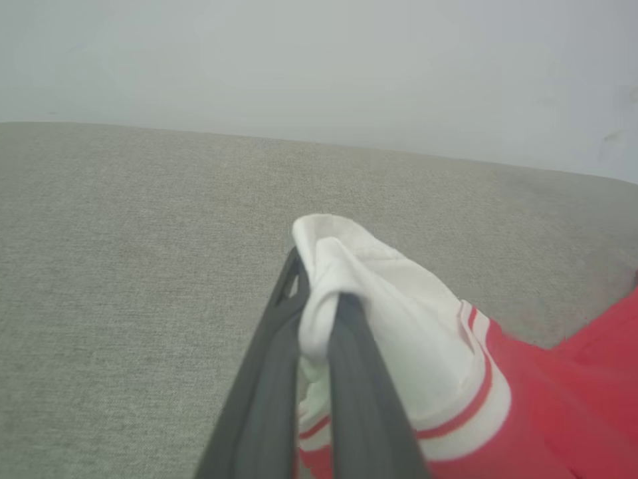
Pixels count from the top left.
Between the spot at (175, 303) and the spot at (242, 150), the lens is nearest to the spot at (175, 303).
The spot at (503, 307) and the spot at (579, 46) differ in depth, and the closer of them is the spot at (503, 307).
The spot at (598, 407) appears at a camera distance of 19.2 cm.
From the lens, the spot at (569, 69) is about 57.1 cm away.
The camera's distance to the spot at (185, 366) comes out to 18.4 cm.
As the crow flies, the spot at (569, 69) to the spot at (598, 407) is 64.5 cm.
